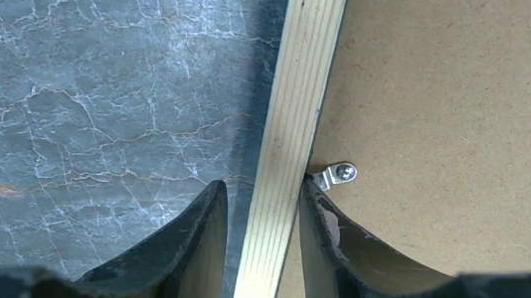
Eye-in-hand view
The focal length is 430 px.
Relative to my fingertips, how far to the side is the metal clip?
From here, 2.9 centimetres to the right.

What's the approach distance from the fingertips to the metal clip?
That'd be 0.9 centimetres.

